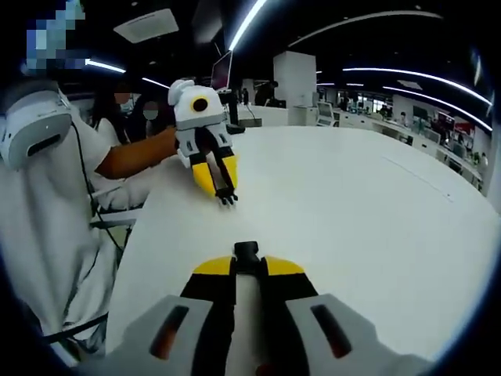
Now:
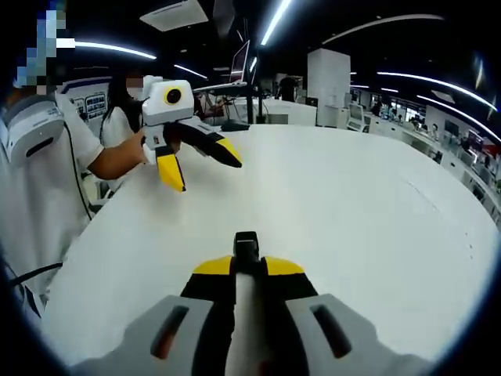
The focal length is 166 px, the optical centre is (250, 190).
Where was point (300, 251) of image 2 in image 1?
[342, 202]
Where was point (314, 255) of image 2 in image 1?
[351, 204]
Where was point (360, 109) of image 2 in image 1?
[328, 106]
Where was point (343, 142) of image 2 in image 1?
[326, 136]
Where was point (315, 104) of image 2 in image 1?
[284, 106]
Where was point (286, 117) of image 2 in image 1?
[259, 121]
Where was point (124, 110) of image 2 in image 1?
[111, 122]
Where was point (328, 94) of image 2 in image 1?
[296, 95]
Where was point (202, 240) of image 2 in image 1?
[277, 208]
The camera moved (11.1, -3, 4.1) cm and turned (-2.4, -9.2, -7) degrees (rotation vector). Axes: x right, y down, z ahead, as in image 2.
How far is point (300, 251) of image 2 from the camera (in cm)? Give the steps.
In image 1: (342, 202)
Lens distortion: too large to triangulate
Depth by eye ≈ 14.5 cm
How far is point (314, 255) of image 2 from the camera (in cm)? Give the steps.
In image 1: (351, 204)
Lens distortion: too large to triangulate
Depth by eye ≈ 13.9 cm
